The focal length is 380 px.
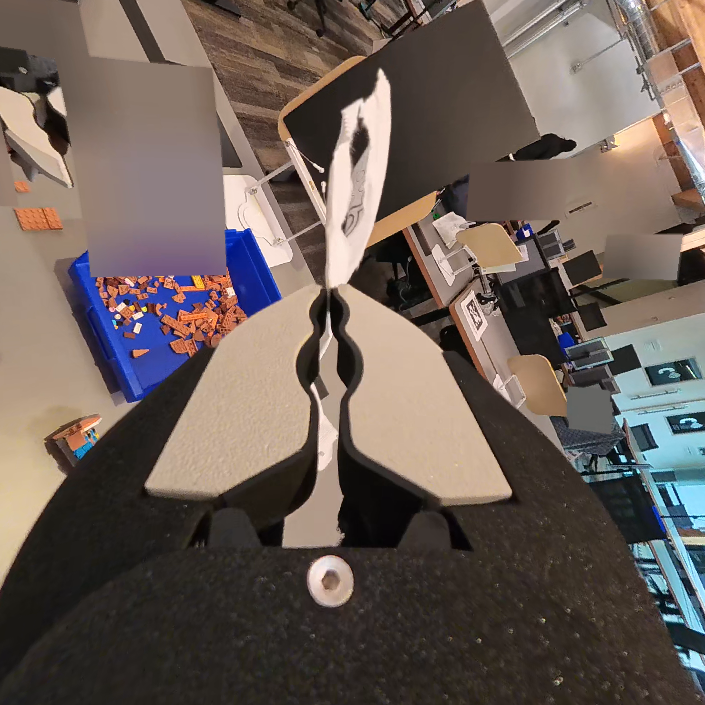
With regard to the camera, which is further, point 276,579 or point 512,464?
point 512,464

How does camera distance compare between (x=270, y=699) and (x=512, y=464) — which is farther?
(x=512, y=464)

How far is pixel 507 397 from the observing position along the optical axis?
83.11 inches

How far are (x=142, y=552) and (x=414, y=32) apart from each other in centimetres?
89.9

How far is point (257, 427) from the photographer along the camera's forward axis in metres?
0.076

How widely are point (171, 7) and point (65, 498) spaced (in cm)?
118.8

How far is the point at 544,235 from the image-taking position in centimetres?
331.8

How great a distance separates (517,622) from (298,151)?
859 mm

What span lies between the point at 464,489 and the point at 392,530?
1.7cm

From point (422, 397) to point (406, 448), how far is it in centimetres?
1.4

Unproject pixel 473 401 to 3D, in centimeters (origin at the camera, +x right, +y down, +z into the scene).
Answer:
(2.6, 1.0, 8.6)

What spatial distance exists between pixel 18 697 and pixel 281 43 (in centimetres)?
380.9

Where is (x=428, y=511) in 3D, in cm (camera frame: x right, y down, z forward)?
(1.2, 2.5, 6.7)

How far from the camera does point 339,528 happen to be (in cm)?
87.0

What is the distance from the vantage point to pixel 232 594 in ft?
0.168

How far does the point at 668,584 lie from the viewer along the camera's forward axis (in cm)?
480.7

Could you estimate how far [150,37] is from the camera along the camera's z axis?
0.735 m

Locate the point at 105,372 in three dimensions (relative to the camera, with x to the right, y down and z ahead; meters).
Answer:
(-0.350, 0.025, 0.530)

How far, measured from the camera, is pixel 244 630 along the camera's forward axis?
4.9 centimetres

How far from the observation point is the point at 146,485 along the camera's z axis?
0.214 feet
